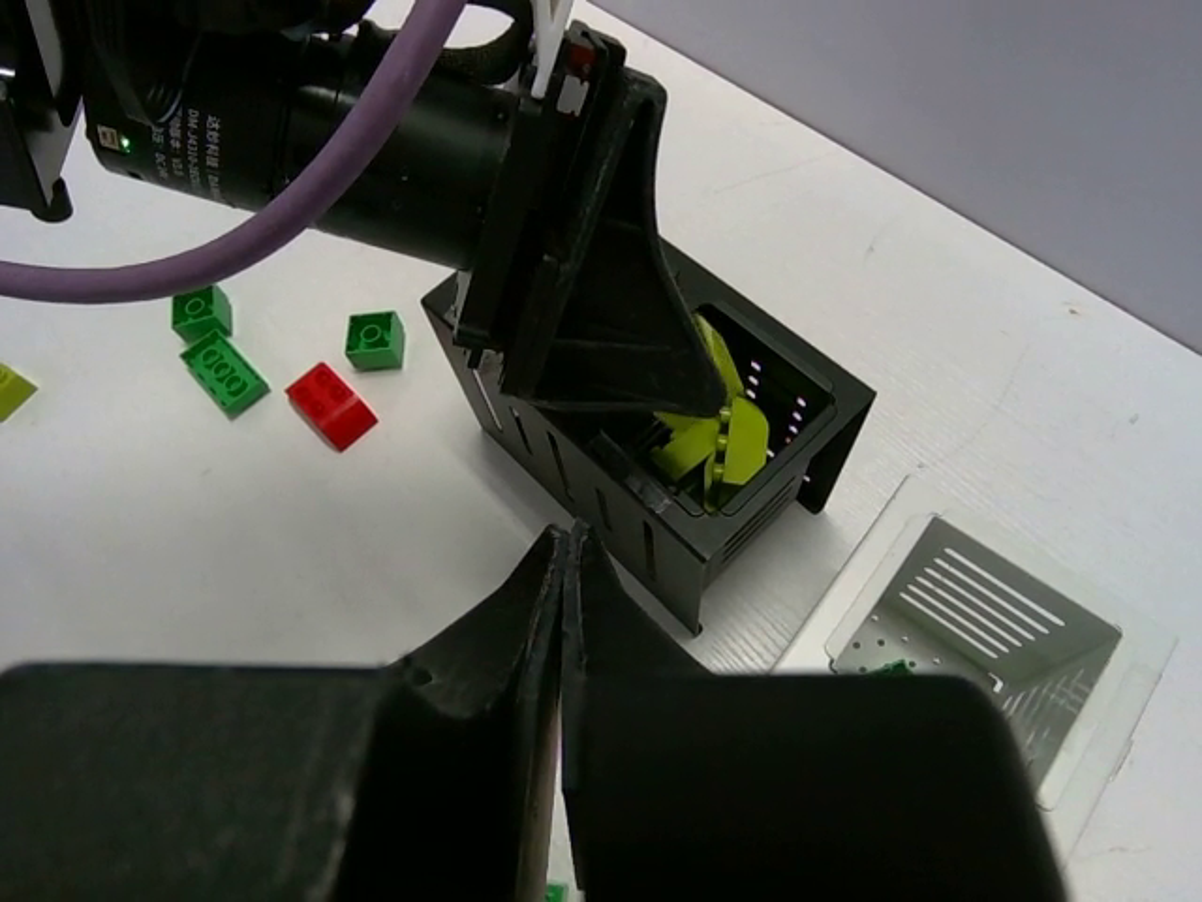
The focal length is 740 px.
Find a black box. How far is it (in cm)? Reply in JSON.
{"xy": [590, 459], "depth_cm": 31.2}
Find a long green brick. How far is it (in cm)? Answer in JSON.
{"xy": [218, 367], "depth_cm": 50.0}
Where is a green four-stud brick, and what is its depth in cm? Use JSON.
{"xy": [372, 333], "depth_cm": 49.1}
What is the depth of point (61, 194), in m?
0.19
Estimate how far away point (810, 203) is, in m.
0.53
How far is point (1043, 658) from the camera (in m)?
0.31
